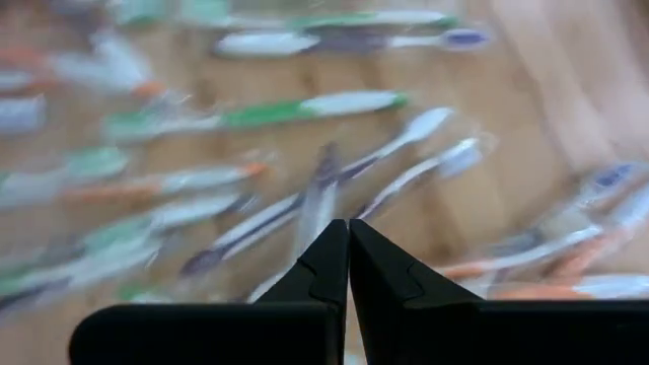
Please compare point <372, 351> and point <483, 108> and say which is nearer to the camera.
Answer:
point <372, 351>
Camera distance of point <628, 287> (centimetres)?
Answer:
19.0
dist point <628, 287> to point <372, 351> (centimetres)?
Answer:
20.0
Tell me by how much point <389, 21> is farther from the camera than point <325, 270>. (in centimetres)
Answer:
15.2
